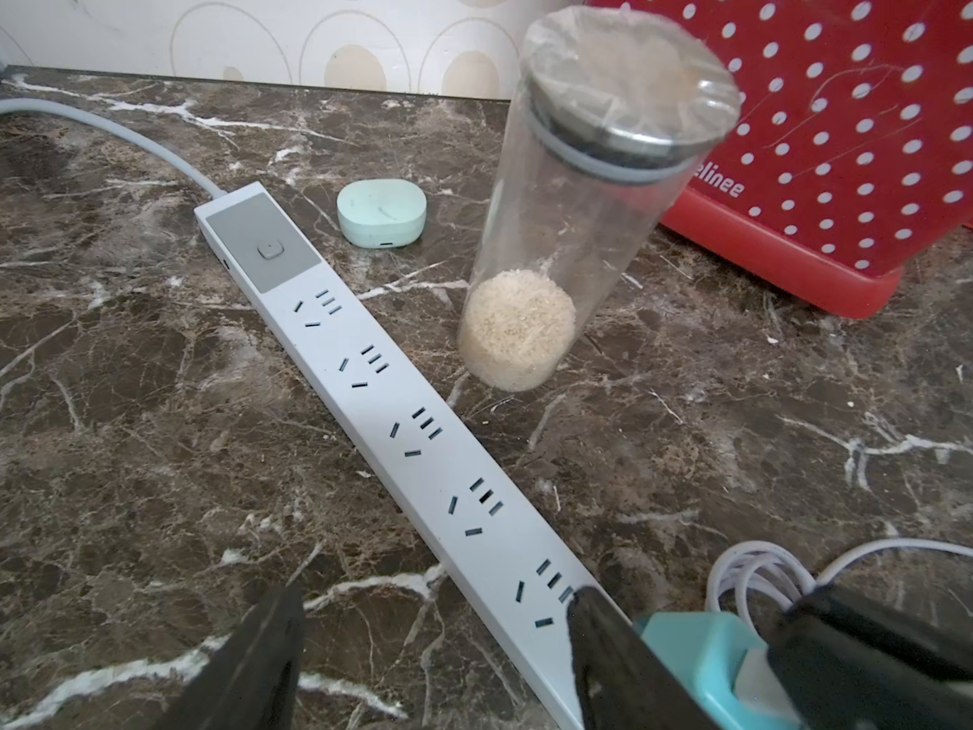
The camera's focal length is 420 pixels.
Operator: Horizontal position check: is the tall grain jar seen at (552, 257) right or left of the power strip seen at (397, 413) in the image?
Robot: Right
Operator: Hey, can you tell me whether the mint case seen at (382, 214) is closer to the camera or farther from it than the tall grain jar seen at (552, 257)?
Robot: Farther
Operator: Given that the tall grain jar seen at (552, 257) won't move, must the mint case seen at (382, 214) go left or right to reach it?
Robot: Right
Operator: To get the mint case seen at (382, 214) to the power strip seen at (397, 413), which way does it have to go in the frame: down or up?
Robot: Down
Operator: Does the power strip seen at (397, 413) need to move down or up in the image so that it reaches the tall grain jar seen at (552, 257)?
Robot: Up
